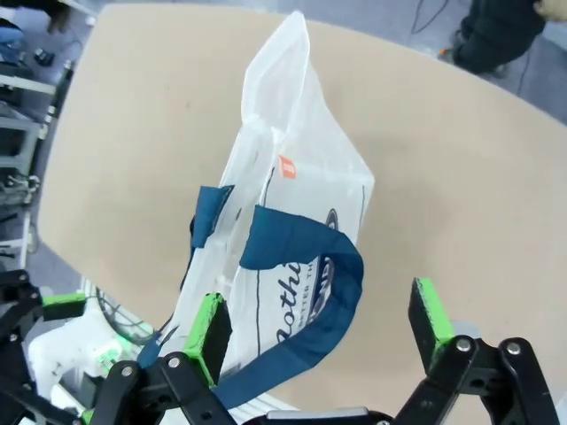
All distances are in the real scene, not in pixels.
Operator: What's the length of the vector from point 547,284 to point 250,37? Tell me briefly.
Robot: Best guess: 636 mm.
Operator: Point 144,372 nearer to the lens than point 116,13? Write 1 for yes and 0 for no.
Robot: 1
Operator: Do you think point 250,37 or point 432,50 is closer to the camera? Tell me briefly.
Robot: It's point 250,37.
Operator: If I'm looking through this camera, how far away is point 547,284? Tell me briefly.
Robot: It's 380 mm away.
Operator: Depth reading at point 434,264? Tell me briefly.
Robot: Approximately 422 mm.
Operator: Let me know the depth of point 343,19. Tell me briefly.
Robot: About 1352 mm.
